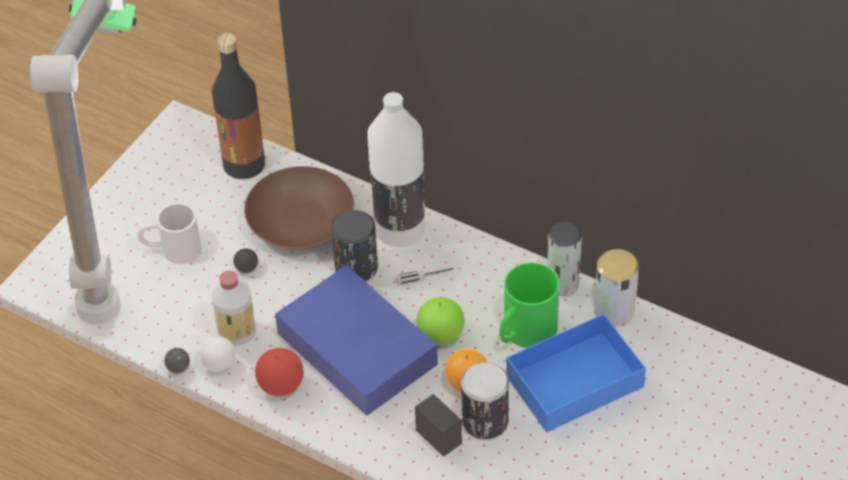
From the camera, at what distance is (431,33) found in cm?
372.3

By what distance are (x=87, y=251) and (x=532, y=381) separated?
2.433 ft

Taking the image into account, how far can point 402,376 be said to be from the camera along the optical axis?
3.192m

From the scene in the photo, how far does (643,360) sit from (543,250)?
30.79 inches

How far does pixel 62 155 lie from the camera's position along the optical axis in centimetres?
309.4

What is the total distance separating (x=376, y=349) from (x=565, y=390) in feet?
1.011

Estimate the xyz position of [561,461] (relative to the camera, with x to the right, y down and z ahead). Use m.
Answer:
(0.213, 0.343, 3.122)

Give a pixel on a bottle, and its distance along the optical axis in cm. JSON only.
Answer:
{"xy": [233, 309], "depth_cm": 321.7}

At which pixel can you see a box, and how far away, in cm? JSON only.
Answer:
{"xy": [438, 425], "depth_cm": 309.3}

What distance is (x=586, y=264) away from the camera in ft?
12.978

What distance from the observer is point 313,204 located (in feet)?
11.418

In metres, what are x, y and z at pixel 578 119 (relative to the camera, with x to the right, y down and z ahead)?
(0.282, -0.220, 3.669)

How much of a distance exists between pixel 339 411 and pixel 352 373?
6.8 cm

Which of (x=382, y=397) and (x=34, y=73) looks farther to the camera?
(x=382, y=397)

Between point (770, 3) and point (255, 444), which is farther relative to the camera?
point (255, 444)

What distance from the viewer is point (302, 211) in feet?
11.385

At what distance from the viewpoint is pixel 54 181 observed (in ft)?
15.285

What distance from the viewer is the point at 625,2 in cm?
339.8

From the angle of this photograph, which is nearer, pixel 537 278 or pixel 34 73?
pixel 34 73
